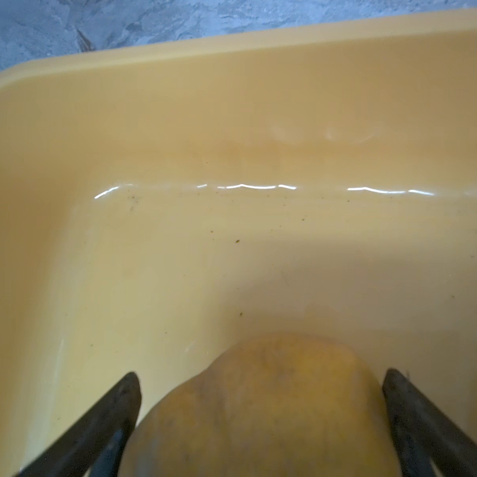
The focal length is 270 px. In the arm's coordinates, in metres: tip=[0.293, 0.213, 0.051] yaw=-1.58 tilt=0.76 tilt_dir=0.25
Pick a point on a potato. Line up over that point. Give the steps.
Potato: pixel (260, 413)
Spot straight below the gripper: (264, 387)
Error right in the picture ≈ 0.004 m
Error up in the picture ≈ -0.001 m
Picture right, in the arm's axes = (cos(yaw), sin(yaw)) = (cos(-1.58), sin(-1.58)) = (-0.009, -1.000)
Picture up, in the arm's axes = (-sin(yaw), cos(yaw)) = (1.000, -0.009)
Move = error right × picture right + error up × picture up = 0.004 × (-0.009, -1.000) + (-0.001) × (1.000, -0.009) = (-0.001, -0.004) m
New position = tip + move = (0.293, 0.213) + (-0.001, -0.004) = (0.292, 0.209) m
Length of the move = √((-0.001)² + (-0.004)²) = 0.004 m
Lined up before the move (within 0.02 m)? 0.004 < 0.02, so yes
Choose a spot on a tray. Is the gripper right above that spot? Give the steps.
Tray: pixel (185, 124)
Spot straight below the gripper: (264, 387)
Error right in the picture ≈ -0.038 m
Error up in the picture ≈ 0.104 m
Picture right, in the arm's axes = (cos(yaw), sin(yaw)) = (cos(-1.58), sin(-1.58)) = (-0.009, -1.000)
Picture up, in the arm's axes = (-sin(yaw), cos(yaw)) = (1.000, -0.009)
Move = error right × picture right + error up × picture up = -0.038 × (-0.009, -1.000) + 0.104 × (1.000, -0.009) = (0.104, 0.037) m
New position = tip + move = (0.293, 0.213) + (0.104, 0.037) = (0.397, 0.250) m
Length of the move = √(0.104² + 0.037²) = 0.110 m
Lined up (within 0.02 m)? 0.110 ≥ 0.02, so no
